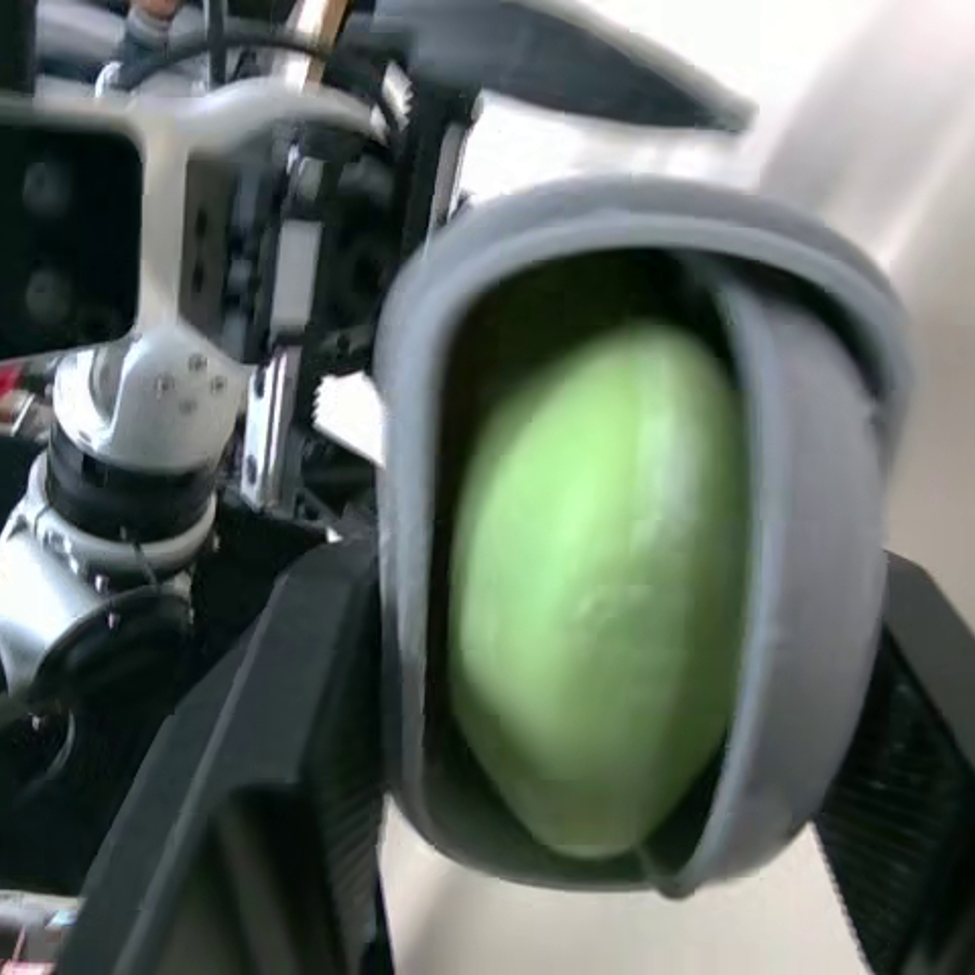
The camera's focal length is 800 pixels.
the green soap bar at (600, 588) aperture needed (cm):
2
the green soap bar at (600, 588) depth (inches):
2
